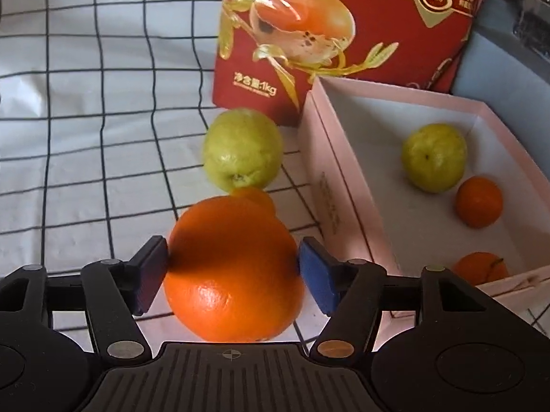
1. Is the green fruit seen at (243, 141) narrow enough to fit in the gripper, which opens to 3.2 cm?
no
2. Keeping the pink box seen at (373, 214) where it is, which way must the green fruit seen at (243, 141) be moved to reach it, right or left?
right
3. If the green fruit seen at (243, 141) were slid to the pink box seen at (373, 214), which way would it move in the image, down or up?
down
